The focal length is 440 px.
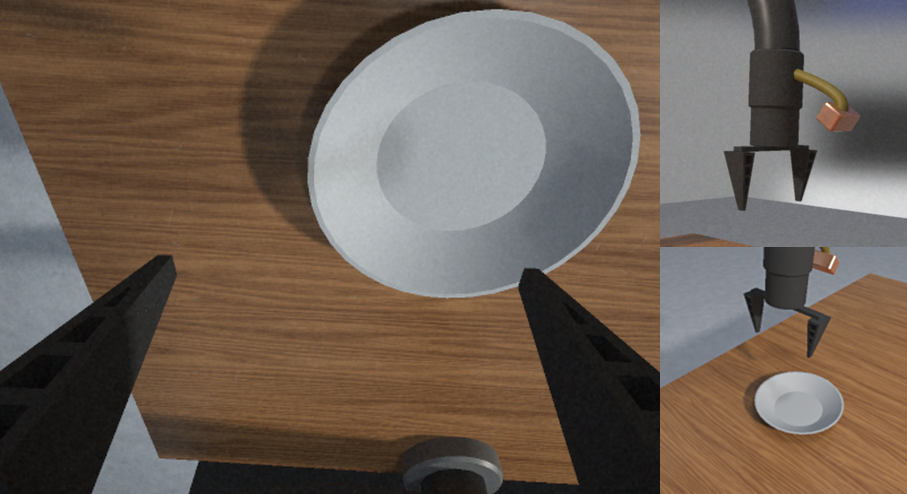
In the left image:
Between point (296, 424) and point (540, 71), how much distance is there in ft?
1.105

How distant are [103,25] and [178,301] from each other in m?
0.174

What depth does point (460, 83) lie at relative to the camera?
0.640 feet

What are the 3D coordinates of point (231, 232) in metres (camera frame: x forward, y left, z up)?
(0.265, 0.058, 0.009)

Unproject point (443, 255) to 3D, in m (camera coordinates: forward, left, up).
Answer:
(0.249, -0.066, -0.004)

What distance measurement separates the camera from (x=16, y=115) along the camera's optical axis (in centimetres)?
22.8

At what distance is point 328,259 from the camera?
27.2cm

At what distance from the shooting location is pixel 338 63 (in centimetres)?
19.8

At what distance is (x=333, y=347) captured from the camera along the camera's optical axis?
32.5 centimetres

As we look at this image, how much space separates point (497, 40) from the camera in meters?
0.170

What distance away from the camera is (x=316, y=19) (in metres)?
0.187

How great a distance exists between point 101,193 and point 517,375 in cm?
31.0

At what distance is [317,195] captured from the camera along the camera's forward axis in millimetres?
215

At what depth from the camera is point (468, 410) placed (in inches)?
14.31

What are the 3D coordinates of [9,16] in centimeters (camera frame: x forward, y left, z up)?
(19.7, 14.3, 10.3)
